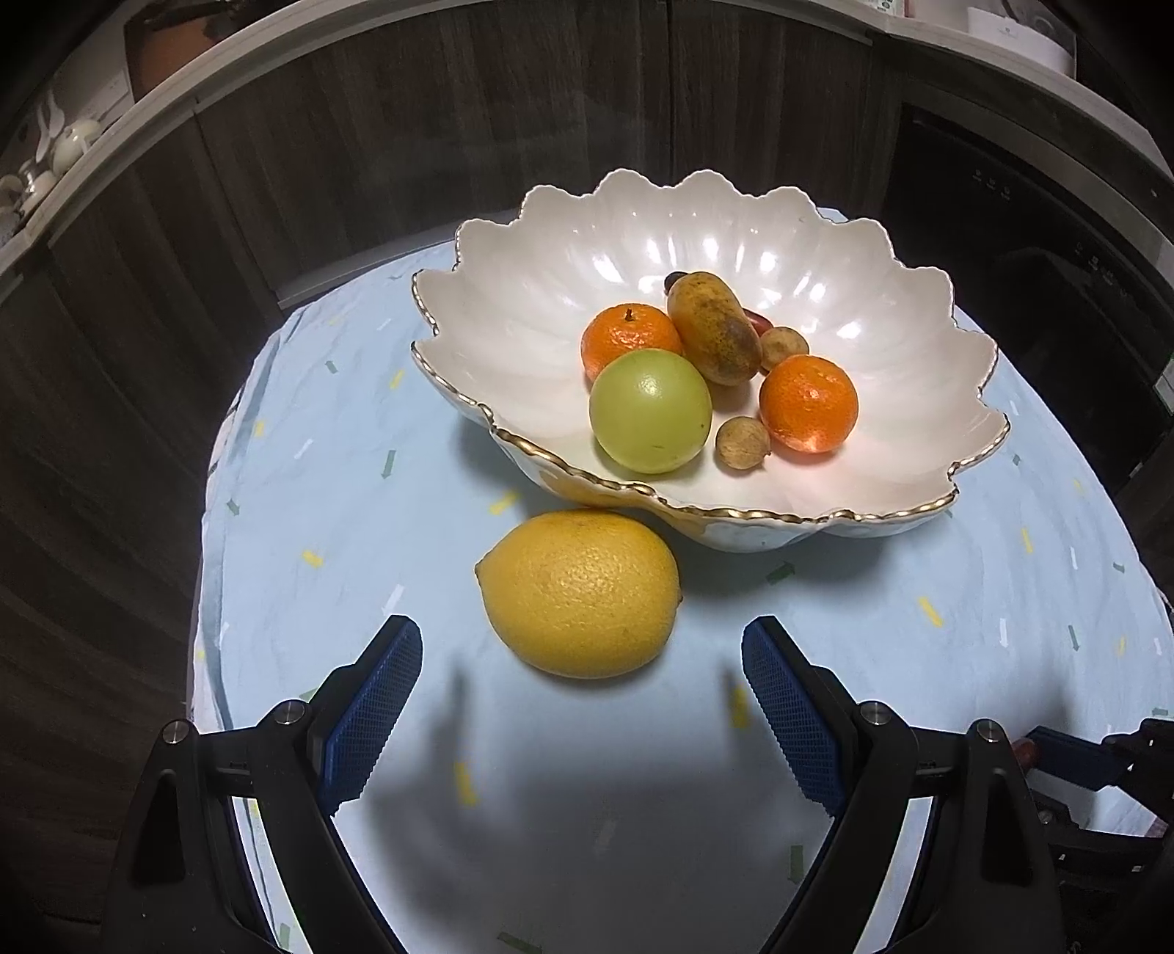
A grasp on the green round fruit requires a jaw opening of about 0.046 meters.
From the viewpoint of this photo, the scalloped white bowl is 0.237 meters away.
